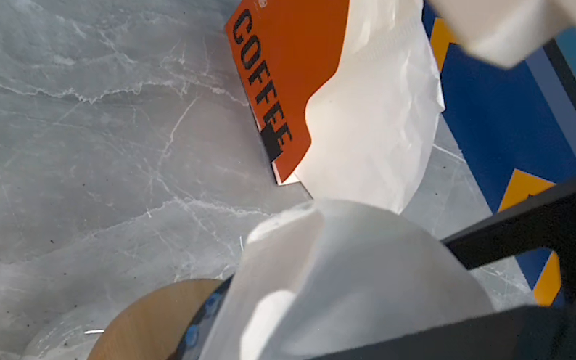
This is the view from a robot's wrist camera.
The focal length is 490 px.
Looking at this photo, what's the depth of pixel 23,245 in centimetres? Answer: 24.6 centimetres.
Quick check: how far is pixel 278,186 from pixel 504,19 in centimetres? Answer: 28.9 centimetres.
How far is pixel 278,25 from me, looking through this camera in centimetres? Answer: 34.9 centimetres.
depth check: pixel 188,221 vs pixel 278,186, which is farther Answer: Pixel 278,186.
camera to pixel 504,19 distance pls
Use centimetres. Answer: 9.4 centimetres.
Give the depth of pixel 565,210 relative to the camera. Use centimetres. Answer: 15.0 centimetres.
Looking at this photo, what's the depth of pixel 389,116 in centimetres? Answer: 34.6 centimetres.
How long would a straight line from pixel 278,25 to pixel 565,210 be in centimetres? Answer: 23.8 centimetres.
